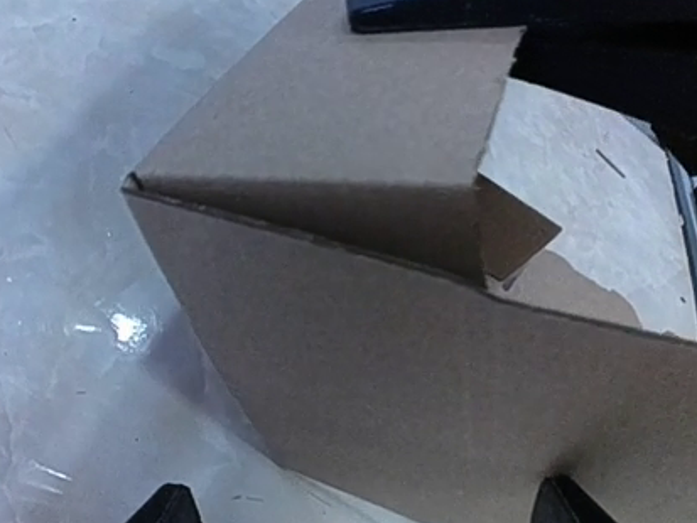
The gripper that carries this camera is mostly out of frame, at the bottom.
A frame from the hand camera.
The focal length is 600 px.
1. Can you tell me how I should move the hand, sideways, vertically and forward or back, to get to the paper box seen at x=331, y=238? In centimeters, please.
0.5 centimeters to the left, 4.7 centimeters up and 1.2 centimeters forward
